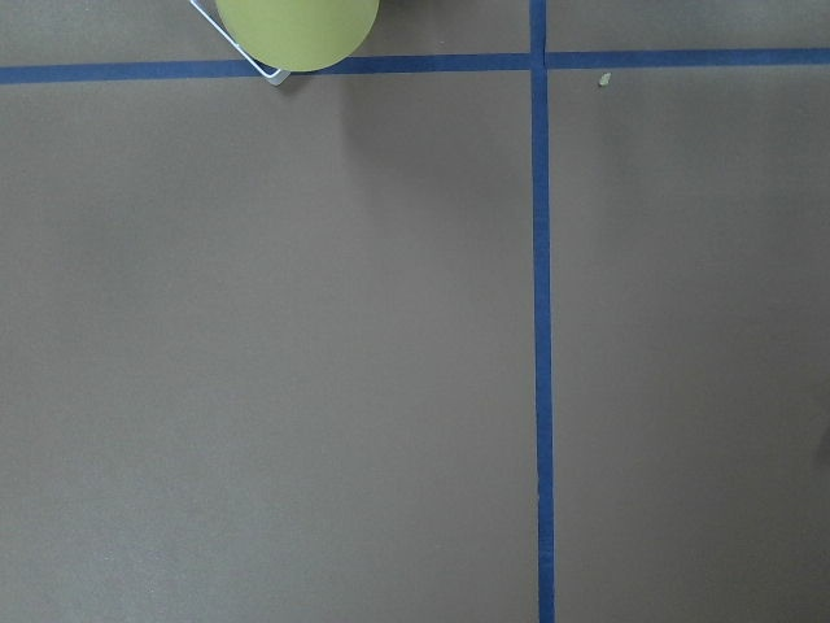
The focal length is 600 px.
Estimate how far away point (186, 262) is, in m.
0.366
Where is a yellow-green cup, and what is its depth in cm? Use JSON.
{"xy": [295, 35], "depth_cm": 25.4}
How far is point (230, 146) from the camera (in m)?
0.361
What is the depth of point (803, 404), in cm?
37.6
